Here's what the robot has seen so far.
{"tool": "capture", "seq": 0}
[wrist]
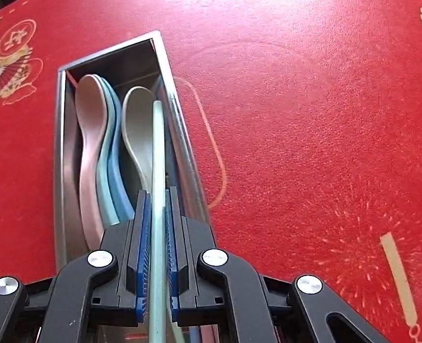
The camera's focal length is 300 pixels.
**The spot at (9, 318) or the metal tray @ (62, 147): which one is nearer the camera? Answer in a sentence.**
The spot at (9, 318) is closer.

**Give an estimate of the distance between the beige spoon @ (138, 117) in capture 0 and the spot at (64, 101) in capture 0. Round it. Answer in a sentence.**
The distance is about 0.06 metres.

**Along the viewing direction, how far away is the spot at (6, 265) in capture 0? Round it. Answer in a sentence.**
Its depth is about 0.20 metres.

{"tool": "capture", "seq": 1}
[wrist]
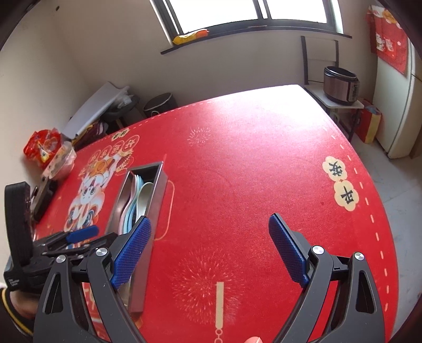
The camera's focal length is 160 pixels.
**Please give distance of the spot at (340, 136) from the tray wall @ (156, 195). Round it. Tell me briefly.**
Just about 0.40 metres.

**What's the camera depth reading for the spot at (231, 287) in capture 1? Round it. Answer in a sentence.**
I'd estimate 0.18 metres.

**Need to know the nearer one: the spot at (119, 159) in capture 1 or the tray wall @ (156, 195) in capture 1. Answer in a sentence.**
The closer one is the tray wall @ (156, 195) in capture 1.

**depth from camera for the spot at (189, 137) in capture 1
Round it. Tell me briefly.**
Roughly 0.40 metres.

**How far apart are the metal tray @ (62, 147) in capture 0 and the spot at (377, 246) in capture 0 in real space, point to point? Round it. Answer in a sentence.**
The distance is about 0.23 metres.

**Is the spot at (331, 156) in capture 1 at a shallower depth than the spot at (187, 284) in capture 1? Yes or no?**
No.

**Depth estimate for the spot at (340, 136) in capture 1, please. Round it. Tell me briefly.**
Roughly 0.26 metres.

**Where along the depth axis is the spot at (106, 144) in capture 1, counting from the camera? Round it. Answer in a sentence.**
I'd say 0.58 metres.

